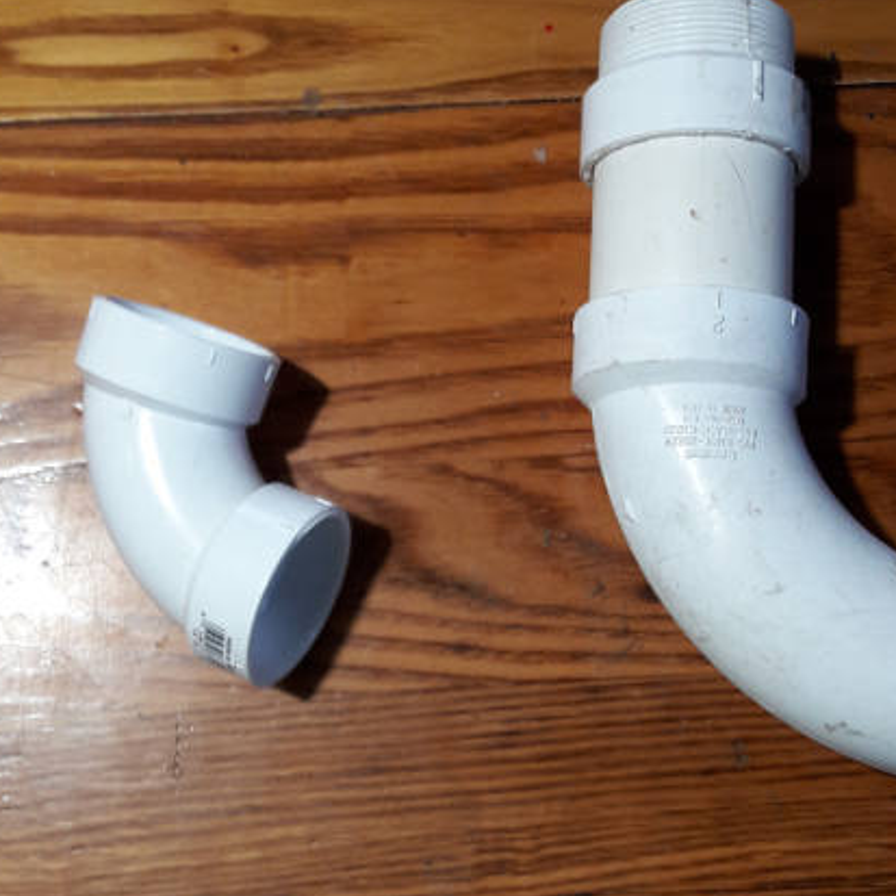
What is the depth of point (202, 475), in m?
0.440
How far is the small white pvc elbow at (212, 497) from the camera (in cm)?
46.9
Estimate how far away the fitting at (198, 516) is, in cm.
46.9
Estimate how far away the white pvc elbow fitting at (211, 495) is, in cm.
46.9
